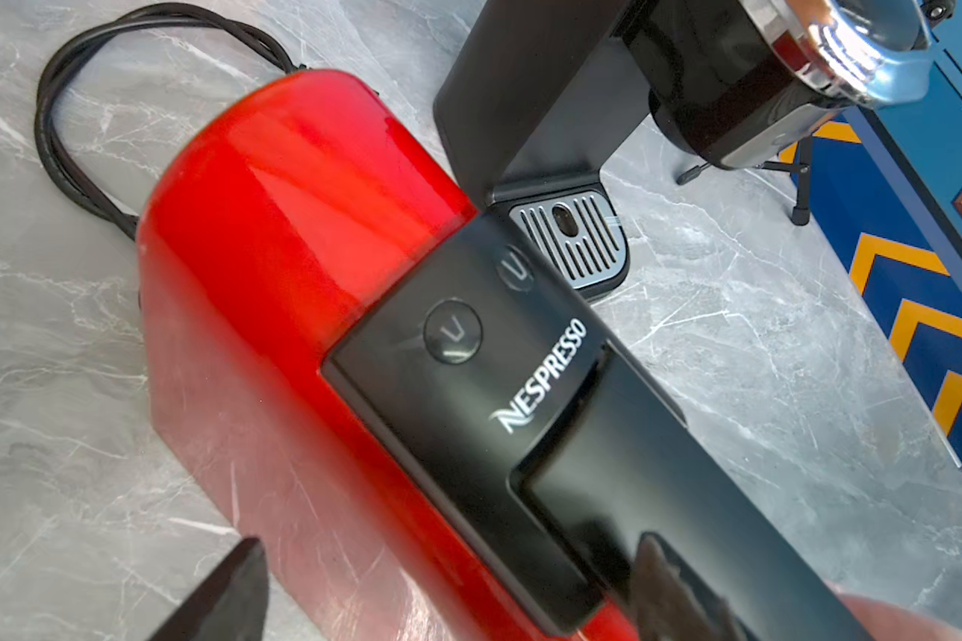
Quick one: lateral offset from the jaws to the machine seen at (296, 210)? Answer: 3.6 centimeters left
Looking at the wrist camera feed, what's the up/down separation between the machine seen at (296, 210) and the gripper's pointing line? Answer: 4.9 centimeters up
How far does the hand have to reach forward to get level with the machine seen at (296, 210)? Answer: 4.8 centimeters
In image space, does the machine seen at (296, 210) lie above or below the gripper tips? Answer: above
